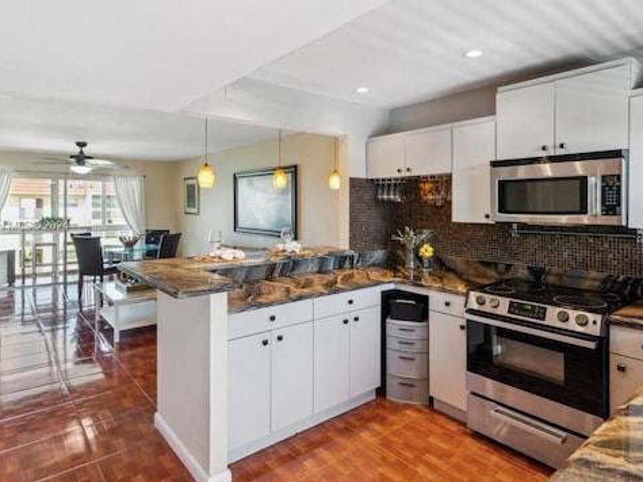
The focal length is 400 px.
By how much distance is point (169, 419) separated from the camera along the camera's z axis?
2595 mm

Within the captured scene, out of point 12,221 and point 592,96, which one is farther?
point 12,221

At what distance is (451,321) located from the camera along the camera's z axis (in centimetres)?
279

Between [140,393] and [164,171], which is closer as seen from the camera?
[140,393]

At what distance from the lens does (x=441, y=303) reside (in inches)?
112

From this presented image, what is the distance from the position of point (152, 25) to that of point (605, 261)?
9.59 ft

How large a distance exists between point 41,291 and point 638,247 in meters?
8.06

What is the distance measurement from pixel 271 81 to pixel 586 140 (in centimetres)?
220

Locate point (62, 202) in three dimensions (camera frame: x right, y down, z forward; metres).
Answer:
(-4.85, -0.74, 7.62)

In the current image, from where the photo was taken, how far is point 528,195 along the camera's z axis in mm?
2606

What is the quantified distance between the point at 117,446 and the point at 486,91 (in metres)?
3.60

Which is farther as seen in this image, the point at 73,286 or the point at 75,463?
the point at 73,286

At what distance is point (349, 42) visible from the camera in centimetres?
232

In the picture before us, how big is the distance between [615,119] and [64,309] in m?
6.54

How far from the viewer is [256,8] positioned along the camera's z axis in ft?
4.82

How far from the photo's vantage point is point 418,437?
2.63 meters

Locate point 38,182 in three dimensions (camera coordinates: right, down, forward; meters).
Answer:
(-5.14, -1.08, 7.37)

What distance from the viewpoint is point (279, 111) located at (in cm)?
317

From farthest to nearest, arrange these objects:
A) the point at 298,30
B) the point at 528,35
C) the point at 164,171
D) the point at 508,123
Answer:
1. the point at 164,171
2. the point at 508,123
3. the point at 528,35
4. the point at 298,30

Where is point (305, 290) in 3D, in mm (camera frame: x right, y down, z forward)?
(-105, 326, 2687)

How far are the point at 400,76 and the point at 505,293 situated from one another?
1.69m

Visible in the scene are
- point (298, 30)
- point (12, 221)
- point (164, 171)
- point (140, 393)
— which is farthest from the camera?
point (164, 171)

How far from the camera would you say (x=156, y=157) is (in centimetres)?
799
